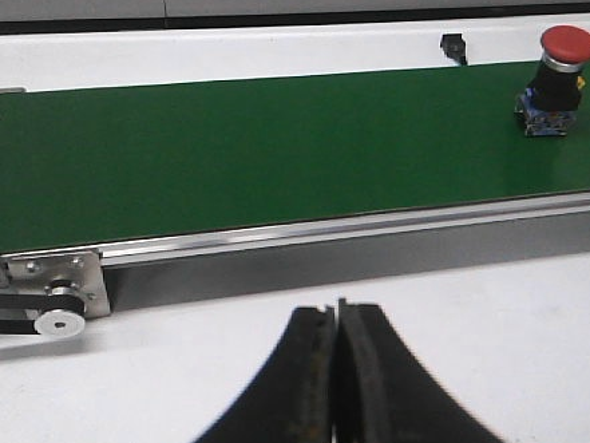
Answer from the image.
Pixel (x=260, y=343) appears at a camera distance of 43.3 cm.
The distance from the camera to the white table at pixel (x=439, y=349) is 43.2 cm.
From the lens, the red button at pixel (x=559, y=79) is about 42.9 cm away.
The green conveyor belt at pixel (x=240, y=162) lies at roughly 44.4 cm from the camera.
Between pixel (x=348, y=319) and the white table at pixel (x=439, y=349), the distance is 33.9 cm.
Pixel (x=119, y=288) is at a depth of 45.4 cm.
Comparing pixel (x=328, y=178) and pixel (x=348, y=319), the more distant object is pixel (x=328, y=178).
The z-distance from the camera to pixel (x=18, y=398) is 40.3 cm.
